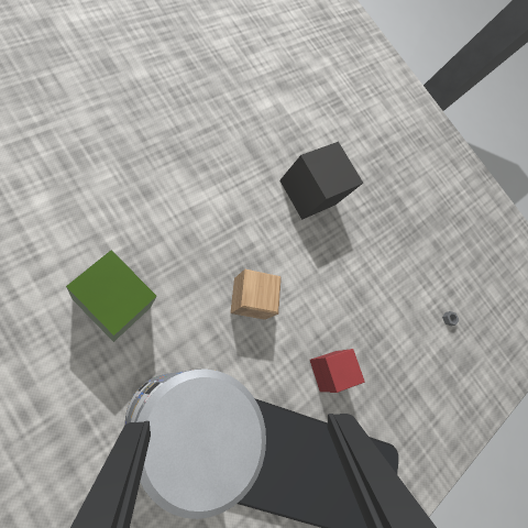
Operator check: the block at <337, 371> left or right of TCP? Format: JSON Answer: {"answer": "right"}
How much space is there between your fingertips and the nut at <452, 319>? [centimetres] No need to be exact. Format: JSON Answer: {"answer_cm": 35}
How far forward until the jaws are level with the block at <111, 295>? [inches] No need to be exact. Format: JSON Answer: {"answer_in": 6}
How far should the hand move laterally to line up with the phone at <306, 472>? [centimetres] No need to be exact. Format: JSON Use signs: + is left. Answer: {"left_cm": -6}
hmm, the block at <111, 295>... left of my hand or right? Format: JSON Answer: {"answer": "left"}
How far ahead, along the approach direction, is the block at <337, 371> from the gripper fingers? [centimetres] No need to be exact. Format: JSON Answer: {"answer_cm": 16}
